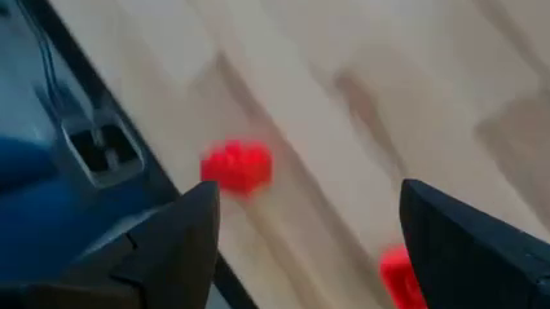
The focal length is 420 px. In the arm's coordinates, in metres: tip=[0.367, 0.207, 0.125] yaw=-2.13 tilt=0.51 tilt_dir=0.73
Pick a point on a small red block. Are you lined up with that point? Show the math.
Small red block: at (397, 273)
Where the gripper would land: (412, 114)
Gap right in the image ~ 0.002 m
Gap up in the image ~ -0.082 m
Image right, in the arm's axes = (cos(yaw), sin(yaw)) = (cos(-2.13), sin(-2.13)) = (-0.531, -0.848)
Image up, in the arm's axes = (-sin(yaw), cos(yaw)) = (0.848, -0.531)
Move = gap right * image right + gap up * image up = 0.002 * (-0.531, -0.848) + (-0.082) * (0.848, -0.531) = (-0.071, 0.042) m
Target = tip + move = (0.367, 0.207) + (-0.071, 0.042) = (0.296, 0.249) m
Length of the move = sqrt((-0.071)**2 + 0.042**2) = 0.082 m
Lined up (within 0.02 m)? 0.082 >= 0.02, so no
